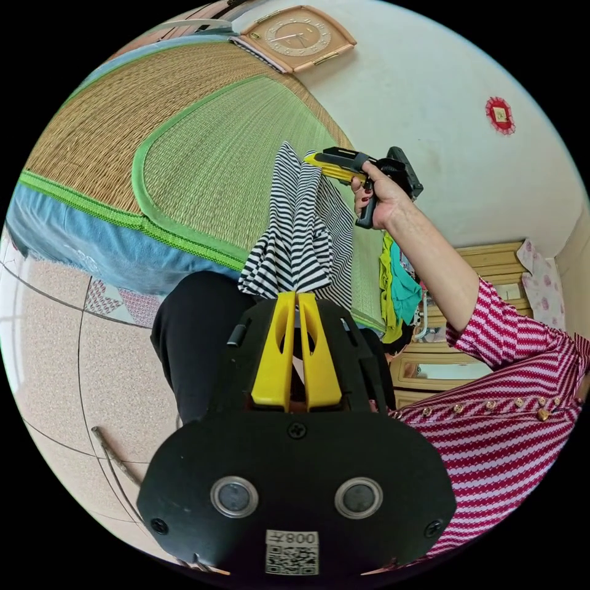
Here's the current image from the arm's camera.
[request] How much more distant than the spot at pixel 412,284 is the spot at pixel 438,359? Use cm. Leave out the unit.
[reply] 42
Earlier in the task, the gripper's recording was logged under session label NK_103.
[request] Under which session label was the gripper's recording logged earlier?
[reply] NK_103
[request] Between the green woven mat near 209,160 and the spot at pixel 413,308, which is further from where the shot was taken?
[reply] spot at pixel 413,308
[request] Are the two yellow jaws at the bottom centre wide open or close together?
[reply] Close together
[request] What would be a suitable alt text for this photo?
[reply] A fisheye view of a person beside a mat-covered bed, using hand-held grippers to handle striped fabric.
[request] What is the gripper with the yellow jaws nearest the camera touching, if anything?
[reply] It is touching a piece of black and white striped fabric.
